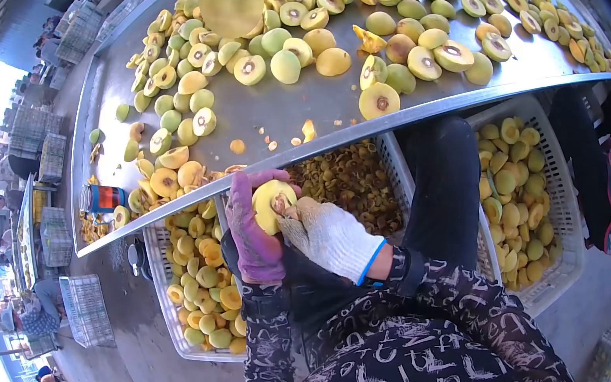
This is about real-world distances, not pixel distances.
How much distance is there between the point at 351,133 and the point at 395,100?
0.10 meters

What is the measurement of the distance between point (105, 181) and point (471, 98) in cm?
93.6

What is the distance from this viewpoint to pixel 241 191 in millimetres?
256

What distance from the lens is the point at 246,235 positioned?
262mm

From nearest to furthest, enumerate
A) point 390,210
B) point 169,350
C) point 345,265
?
1. point 345,265
2. point 390,210
3. point 169,350

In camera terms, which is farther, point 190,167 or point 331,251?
point 190,167

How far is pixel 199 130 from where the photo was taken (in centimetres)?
43.9

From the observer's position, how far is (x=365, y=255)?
0.24 meters

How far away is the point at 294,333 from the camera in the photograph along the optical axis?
12.48 inches

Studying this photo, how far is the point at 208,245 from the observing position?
0.63 m

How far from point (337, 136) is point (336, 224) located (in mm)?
137

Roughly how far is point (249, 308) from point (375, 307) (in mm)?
183

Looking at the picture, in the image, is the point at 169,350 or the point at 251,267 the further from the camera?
the point at 169,350

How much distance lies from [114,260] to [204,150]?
1141 mm

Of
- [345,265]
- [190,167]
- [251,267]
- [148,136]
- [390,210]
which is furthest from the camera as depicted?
[390,210]

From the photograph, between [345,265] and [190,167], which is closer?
[345,265]

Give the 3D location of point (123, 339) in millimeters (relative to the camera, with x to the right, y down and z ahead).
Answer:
(-1116, 899, 937)

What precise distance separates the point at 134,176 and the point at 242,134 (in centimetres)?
37.3

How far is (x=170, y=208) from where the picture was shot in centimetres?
41.3

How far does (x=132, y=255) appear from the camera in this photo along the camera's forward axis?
64.7 cm

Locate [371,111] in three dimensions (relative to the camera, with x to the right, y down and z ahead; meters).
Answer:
(0.102, -0.124, 0.347)

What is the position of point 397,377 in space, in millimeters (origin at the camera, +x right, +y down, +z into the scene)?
(85, 165, 153)

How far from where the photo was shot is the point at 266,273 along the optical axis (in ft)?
0.91
